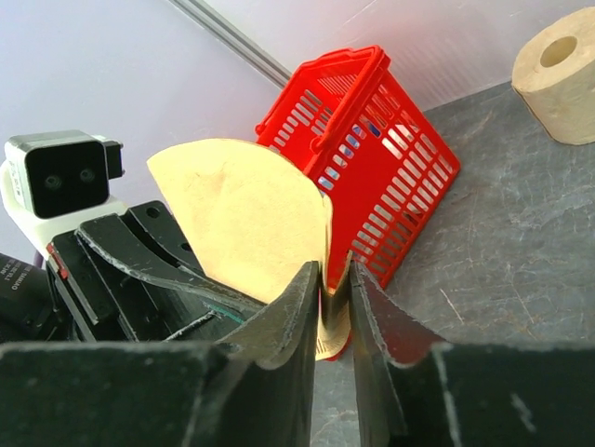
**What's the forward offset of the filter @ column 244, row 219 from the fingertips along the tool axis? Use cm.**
3.0cm forward.

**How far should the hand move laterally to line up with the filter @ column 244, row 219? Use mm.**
About 38mm to the left, I think.

